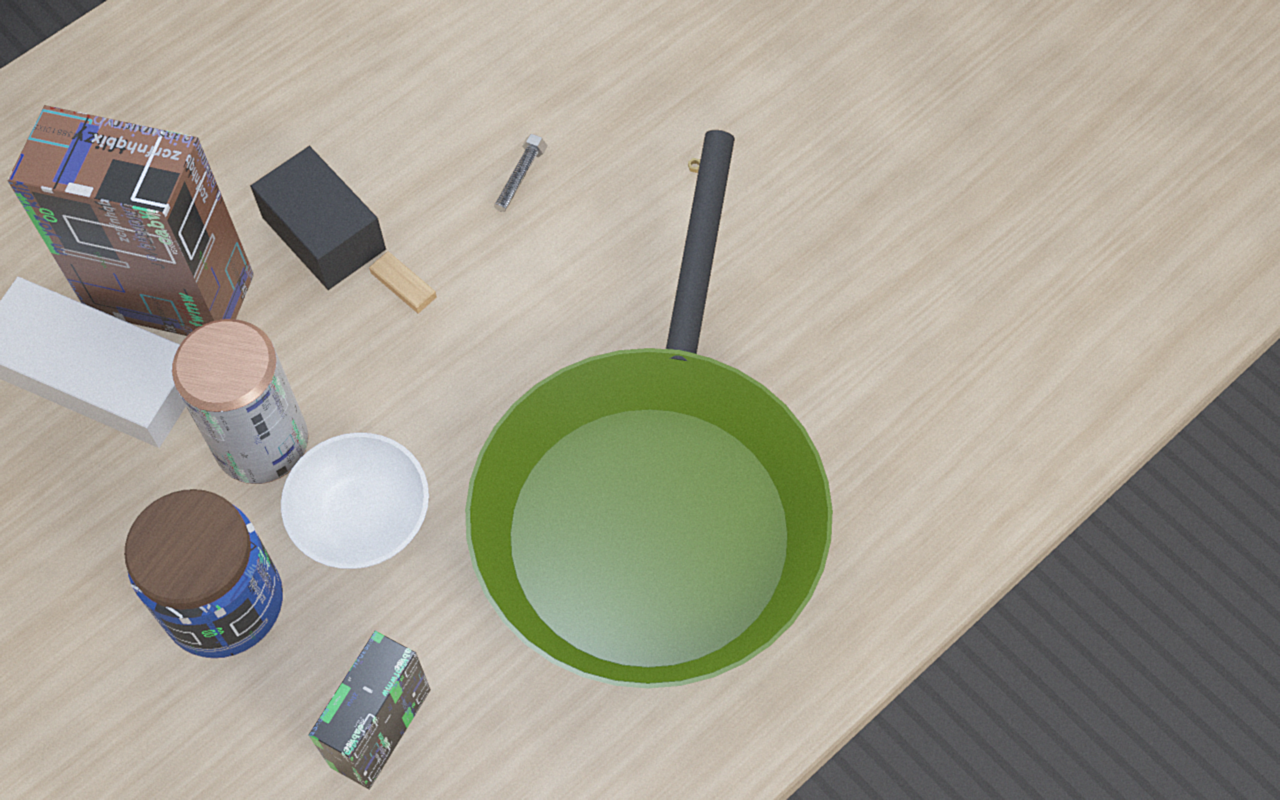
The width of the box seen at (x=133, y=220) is 160 millimeters.
